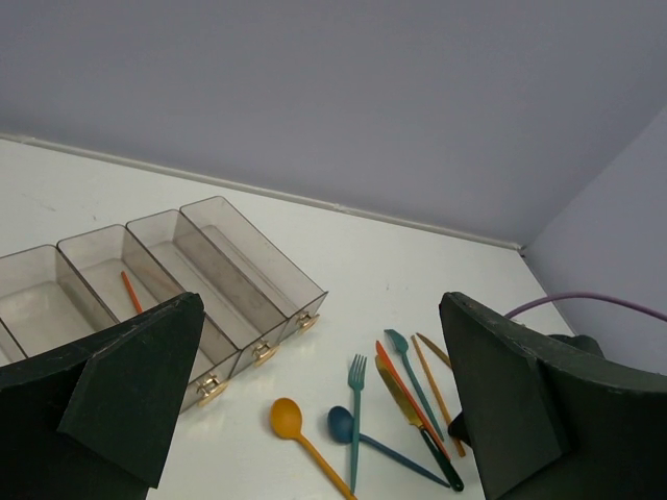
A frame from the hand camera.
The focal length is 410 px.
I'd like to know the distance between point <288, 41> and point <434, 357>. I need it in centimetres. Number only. 53.2
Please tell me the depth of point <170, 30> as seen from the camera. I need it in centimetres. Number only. 56.9
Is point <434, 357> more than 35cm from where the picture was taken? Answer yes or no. yes
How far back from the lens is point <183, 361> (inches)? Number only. 5.3
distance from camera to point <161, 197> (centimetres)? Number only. 64.6
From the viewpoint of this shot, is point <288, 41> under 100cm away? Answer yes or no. yes
